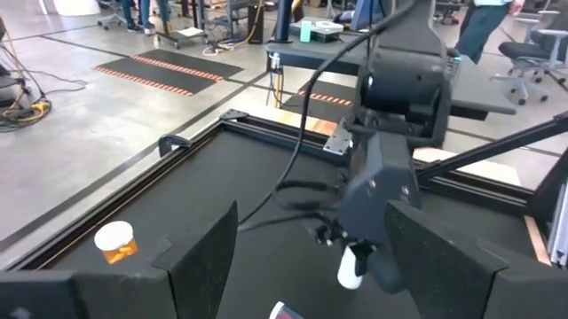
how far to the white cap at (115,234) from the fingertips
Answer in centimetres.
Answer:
approx 37.9 cm
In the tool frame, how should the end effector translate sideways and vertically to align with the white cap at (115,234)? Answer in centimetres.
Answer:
left: 24.4 cm and down: 17.0 cm
